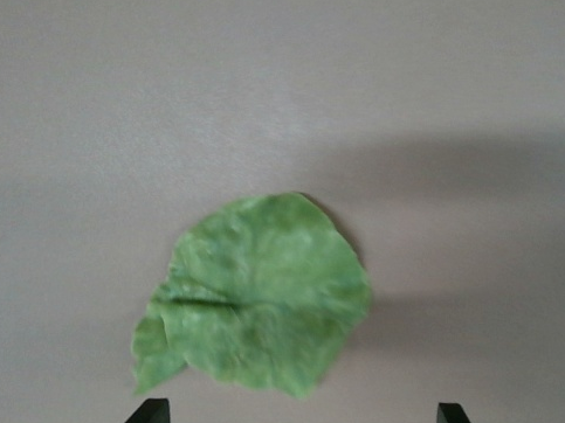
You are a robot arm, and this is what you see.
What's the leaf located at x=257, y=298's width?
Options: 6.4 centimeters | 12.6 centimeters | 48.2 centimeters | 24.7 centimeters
12.6 centimeters
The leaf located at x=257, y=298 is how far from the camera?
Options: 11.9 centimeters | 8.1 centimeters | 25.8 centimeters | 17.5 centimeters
25.8 centimeters
